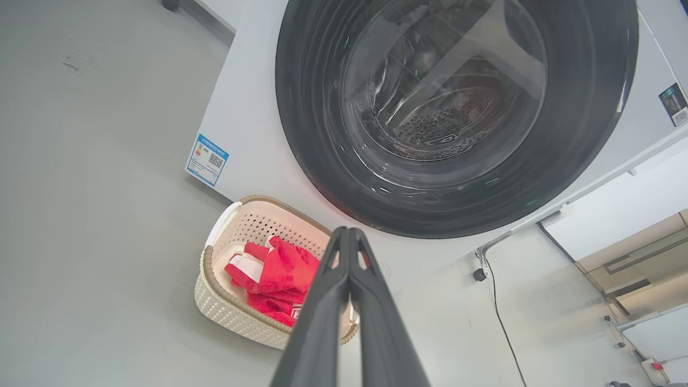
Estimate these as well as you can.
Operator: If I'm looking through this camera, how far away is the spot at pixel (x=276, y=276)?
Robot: The depth is 16.8 inches.
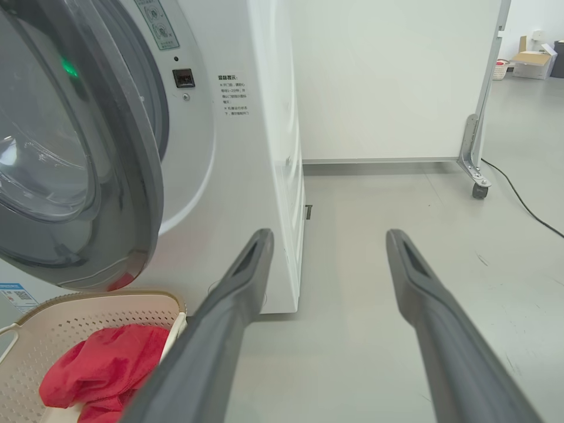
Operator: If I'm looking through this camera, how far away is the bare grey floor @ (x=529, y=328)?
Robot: The depth is 19.0 inches.
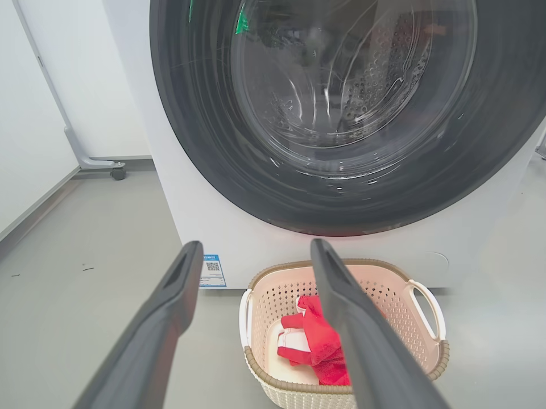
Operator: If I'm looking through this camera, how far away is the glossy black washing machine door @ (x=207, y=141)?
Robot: The depth is 14.8 inches.
